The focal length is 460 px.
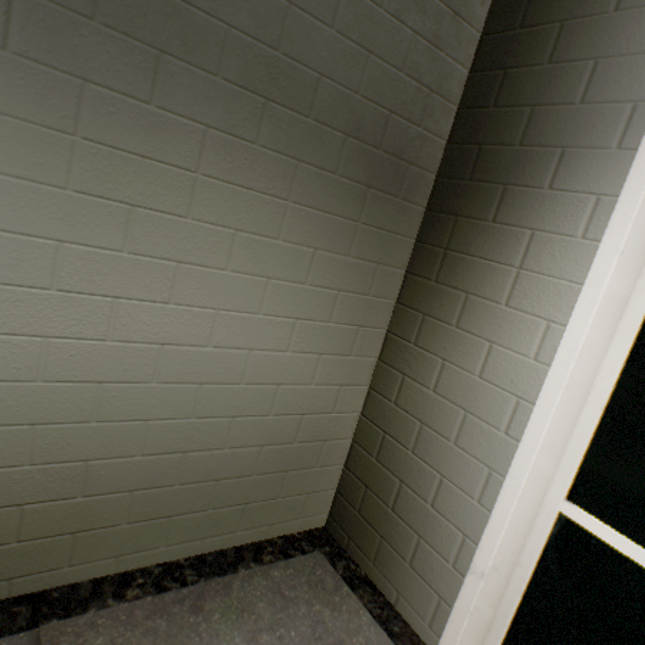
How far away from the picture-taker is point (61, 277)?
1.52 m

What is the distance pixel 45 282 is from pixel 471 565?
2.00 metres

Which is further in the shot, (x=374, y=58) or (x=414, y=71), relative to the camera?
(x=414, y=71)

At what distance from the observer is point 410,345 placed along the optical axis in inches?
93.6

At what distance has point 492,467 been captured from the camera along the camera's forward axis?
1.97m

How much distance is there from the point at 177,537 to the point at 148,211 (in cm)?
151

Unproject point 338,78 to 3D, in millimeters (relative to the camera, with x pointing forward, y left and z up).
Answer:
(1862, -63, 988)

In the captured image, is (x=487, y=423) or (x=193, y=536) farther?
(x=193, y=536)

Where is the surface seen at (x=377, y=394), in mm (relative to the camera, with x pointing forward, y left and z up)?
(2527, -298, -394)

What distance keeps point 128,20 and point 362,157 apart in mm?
1031

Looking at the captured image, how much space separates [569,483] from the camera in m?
1.88

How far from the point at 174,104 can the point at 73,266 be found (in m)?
0.64

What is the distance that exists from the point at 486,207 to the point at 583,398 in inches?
36.0

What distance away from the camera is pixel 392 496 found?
2.37 m

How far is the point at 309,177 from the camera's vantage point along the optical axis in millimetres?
1935

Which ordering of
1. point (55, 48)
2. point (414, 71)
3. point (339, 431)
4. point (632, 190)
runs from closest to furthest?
1. point (55, 48)
2. point (632, 190)
3. point (414, 71)
4. point (339, 431)

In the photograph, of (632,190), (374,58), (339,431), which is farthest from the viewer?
(339,431)

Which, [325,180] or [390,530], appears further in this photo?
[390,530]

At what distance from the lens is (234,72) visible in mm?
1626

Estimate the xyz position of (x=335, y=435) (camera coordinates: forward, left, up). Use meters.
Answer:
(2.56, -0.07, -0.63)

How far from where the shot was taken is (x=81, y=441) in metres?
1.74

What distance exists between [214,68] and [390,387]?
167 cm

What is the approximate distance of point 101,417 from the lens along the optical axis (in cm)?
176
